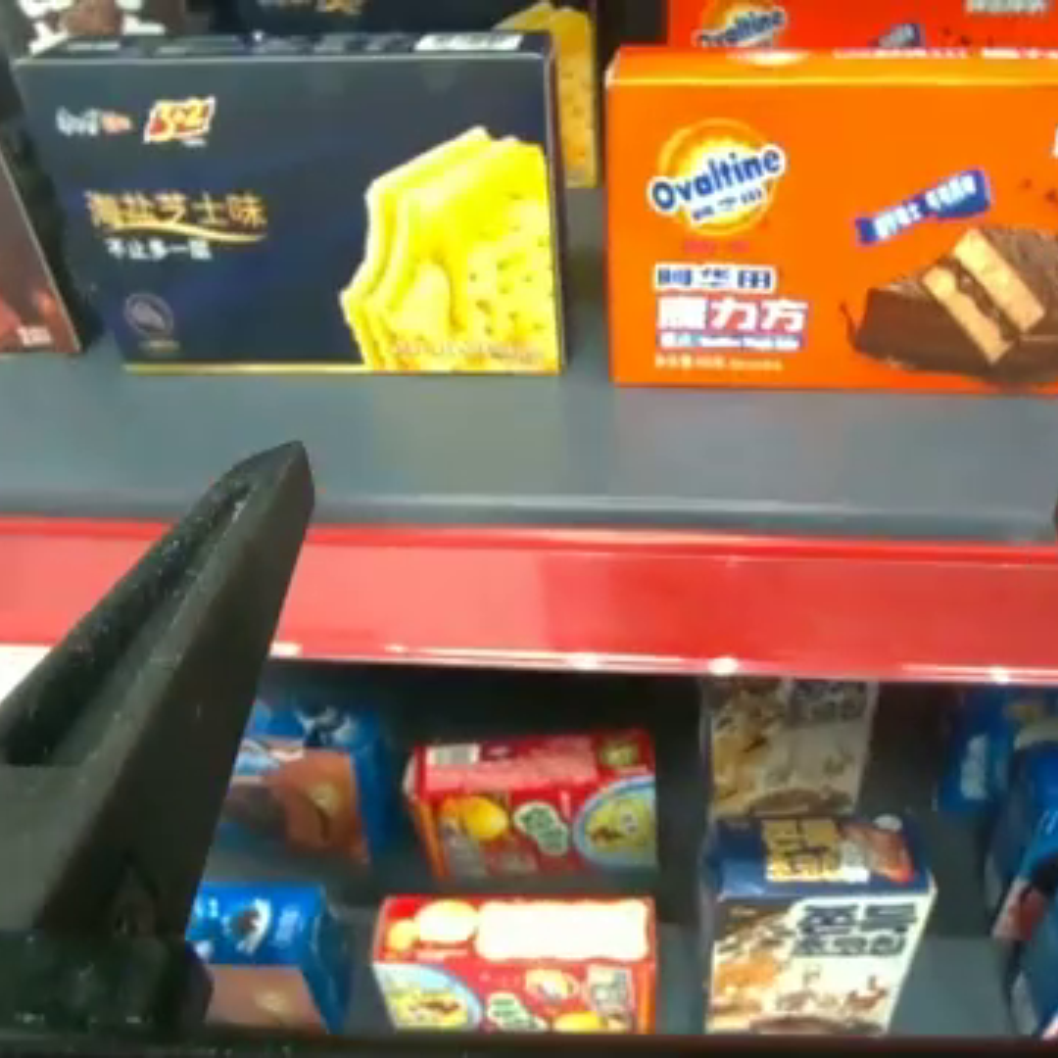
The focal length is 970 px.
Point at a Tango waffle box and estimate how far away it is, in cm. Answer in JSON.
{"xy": [501, 965], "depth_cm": 51.4}
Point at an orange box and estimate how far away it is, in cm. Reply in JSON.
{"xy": [906, 216], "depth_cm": 28.6}
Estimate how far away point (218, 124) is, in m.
0.285
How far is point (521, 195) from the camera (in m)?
0.292
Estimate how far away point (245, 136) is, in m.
0.286
